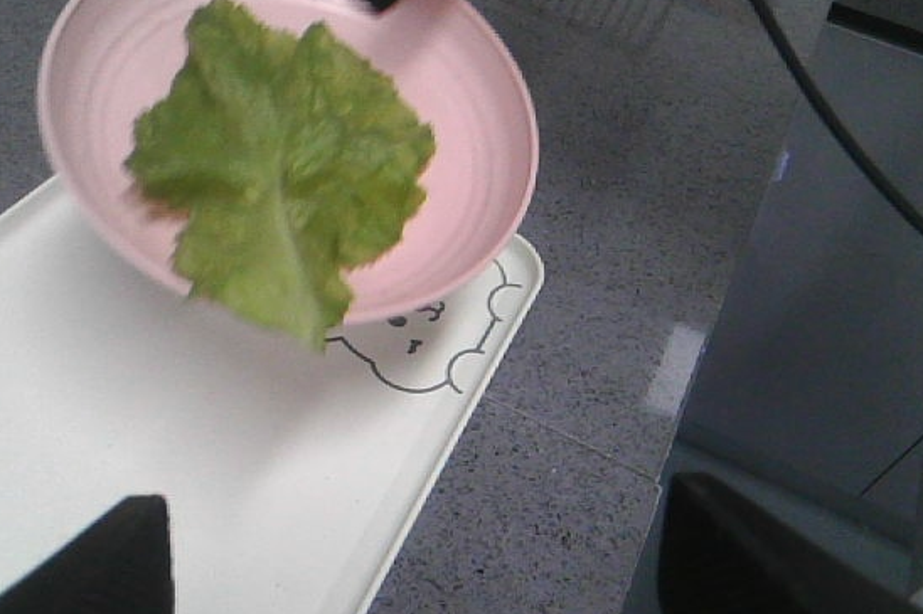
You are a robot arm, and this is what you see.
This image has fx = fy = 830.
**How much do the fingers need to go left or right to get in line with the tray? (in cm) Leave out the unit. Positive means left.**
15.5

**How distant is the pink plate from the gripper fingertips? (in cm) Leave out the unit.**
30.1

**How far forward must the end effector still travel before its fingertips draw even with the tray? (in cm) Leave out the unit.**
25.1

